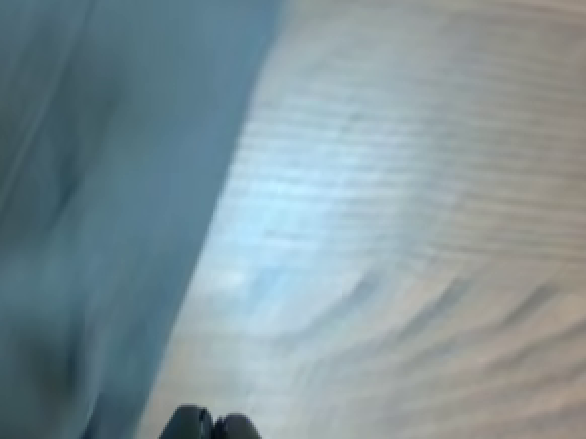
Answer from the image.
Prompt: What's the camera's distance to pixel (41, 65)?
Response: 18.0 centimeters

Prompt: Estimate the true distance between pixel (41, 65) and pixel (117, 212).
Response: 4.8 centimeters

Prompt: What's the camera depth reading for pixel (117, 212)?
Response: 18.8 centimeters

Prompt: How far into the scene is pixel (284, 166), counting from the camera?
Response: 20.1 centimeters

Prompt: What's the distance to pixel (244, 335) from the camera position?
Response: 19.9 centimeters

